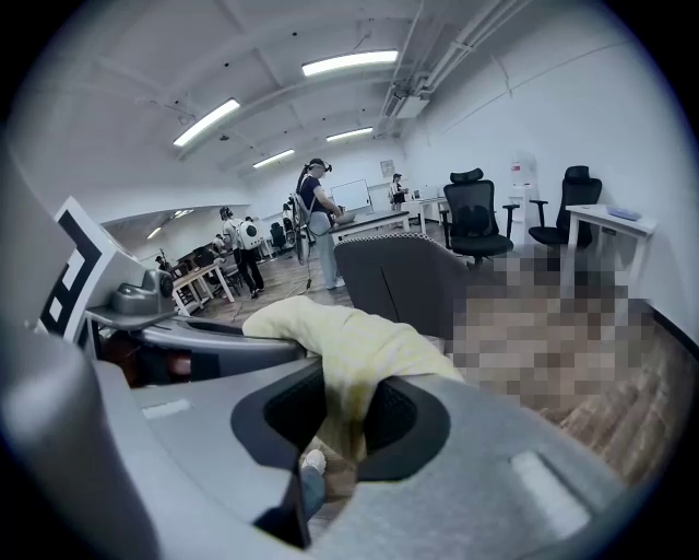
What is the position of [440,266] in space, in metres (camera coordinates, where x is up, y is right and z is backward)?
(0.024, 0.213, -0.348)

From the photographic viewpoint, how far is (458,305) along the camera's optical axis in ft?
1.375

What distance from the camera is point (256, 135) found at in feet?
9.743

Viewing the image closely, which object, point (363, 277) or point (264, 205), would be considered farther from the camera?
point (264, 205)

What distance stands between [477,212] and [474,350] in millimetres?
1277

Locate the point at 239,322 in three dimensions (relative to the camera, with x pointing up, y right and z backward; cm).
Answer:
(-56.5, -133.6, -180.2)

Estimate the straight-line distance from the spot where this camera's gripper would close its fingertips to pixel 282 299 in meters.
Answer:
2.225

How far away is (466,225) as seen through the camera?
54.95 inches

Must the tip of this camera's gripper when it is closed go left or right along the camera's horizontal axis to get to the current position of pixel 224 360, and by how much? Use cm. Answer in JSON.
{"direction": "left", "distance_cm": 5.7}

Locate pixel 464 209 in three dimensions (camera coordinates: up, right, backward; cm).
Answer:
(66.0, 115.3, -136.1)

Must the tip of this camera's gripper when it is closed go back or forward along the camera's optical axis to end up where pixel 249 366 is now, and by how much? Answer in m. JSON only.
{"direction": "back", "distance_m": 0.029}

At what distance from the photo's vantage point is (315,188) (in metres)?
1.579

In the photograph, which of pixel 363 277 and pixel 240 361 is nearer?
pixel 240 361

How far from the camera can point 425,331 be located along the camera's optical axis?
0.529 metres

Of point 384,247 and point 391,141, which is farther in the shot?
point 391,141

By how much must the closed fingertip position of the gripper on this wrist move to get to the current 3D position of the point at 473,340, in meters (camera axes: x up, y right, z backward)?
(-0.345, 0.790, -0.737)

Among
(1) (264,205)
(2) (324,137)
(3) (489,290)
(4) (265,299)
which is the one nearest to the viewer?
(3) (489,290)

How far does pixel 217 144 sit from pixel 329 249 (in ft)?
13.134

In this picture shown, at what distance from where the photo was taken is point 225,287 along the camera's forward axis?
2.393 meters

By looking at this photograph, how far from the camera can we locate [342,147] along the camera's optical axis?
4.473 meters

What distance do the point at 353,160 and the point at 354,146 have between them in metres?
0.486

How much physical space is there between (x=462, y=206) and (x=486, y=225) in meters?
0.303

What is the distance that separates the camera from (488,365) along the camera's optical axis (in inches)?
26.05

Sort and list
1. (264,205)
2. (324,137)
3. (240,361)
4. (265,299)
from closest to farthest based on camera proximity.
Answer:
(240,361)
(265,299)
(324,137)
(264,205)

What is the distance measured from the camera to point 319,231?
176.8 centimetres

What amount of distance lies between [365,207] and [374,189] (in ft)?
2.144

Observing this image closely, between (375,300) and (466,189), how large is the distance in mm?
1643
